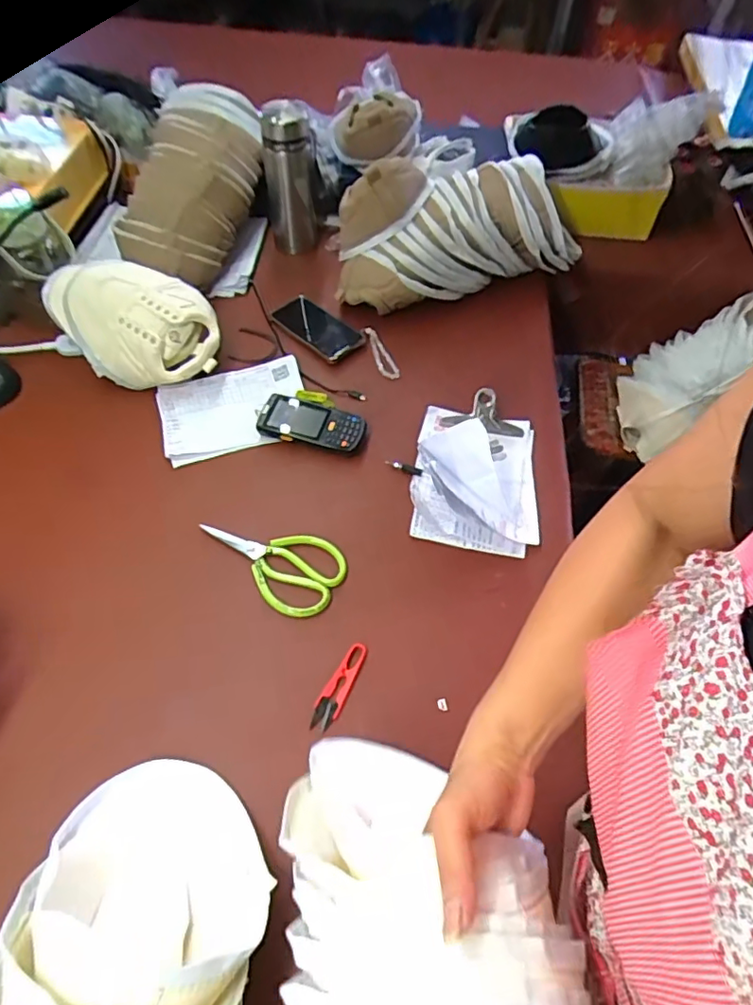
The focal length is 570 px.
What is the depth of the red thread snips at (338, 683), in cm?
63.2
